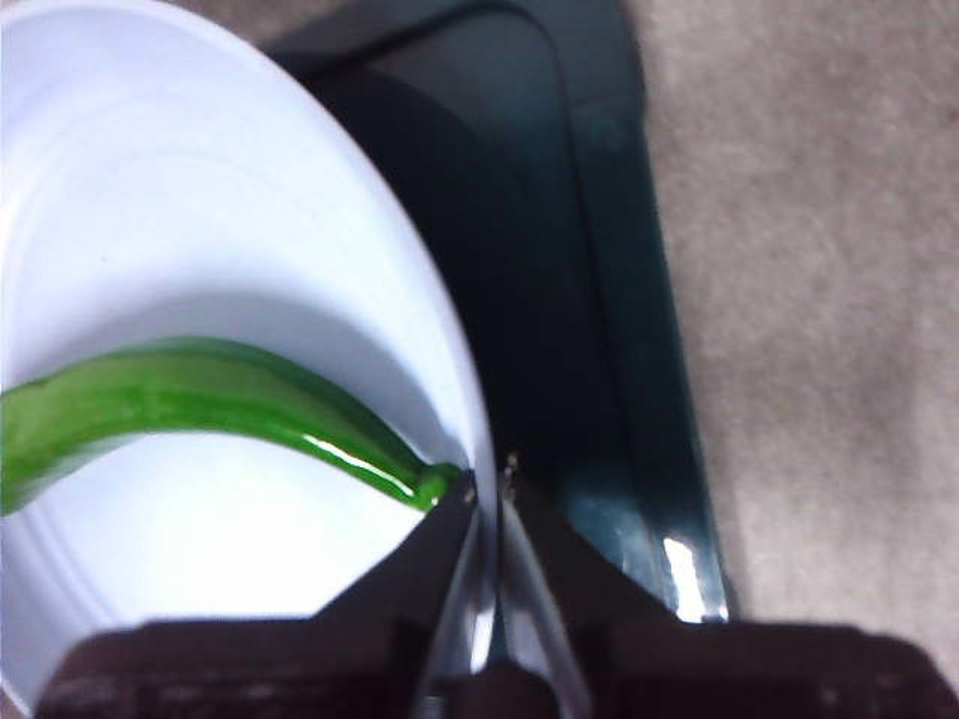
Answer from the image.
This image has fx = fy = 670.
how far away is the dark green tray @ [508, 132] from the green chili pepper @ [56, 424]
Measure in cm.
12.1 cm

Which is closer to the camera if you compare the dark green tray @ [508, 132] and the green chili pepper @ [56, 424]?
The dark green tray

